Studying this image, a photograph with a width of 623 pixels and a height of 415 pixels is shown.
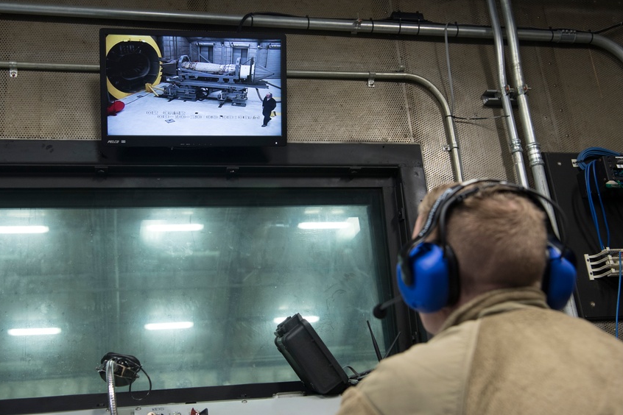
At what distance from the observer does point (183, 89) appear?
2.45 m

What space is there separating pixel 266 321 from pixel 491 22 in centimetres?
197

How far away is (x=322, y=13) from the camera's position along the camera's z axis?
9.76 ft

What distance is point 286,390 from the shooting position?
2364 millimetres

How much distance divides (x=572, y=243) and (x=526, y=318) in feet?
6.56

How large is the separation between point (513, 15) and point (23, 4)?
249 centimetres

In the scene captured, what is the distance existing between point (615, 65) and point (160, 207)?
2.60 metres

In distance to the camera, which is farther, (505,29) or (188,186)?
(505,29)

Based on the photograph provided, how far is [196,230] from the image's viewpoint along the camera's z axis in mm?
2582

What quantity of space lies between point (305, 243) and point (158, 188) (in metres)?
0.74

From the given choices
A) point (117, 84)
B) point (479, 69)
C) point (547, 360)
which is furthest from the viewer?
point (479, 69)

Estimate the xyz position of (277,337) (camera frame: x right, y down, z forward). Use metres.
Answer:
(-0.14, 0.53, 2.29)

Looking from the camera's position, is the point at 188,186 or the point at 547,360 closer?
the point at 547,360

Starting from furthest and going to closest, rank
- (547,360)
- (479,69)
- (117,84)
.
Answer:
(479,69) → (117,84) → (547,360)

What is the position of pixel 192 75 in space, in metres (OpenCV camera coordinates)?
(-0.52, -0.58, 2.44)

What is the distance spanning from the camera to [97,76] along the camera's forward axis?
2616 mm

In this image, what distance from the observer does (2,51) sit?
257 centimetres

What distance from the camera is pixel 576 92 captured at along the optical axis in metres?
3.07

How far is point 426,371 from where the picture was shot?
855mm

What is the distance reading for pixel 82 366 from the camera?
7.51 feet

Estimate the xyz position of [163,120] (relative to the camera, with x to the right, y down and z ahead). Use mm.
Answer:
(-653, -383, 2427)

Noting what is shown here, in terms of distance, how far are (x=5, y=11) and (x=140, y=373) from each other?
1798 mm
